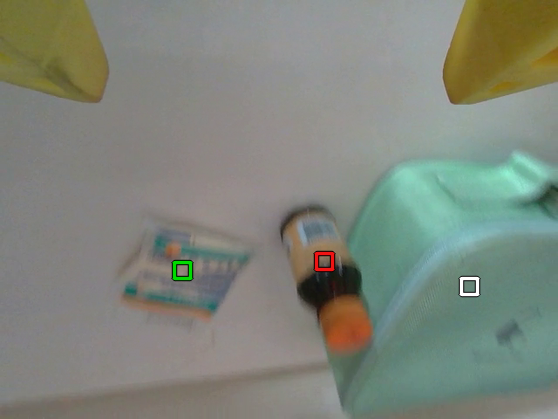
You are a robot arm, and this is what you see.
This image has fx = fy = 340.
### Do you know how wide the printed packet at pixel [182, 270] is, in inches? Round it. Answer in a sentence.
Side to side, the width of the printed packet at pixel [182, 270] is about 3 inches.

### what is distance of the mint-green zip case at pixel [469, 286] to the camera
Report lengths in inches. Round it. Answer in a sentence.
The mint-green zip case at pixel [469, 286] is at a depth of 8 inches.

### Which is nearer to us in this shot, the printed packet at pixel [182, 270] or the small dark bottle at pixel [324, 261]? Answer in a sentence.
Looking at the printed packet at pixel [182, 270] and the small dark bottle at pixel [324, 261], the camera sits closer to the small dark bottle.

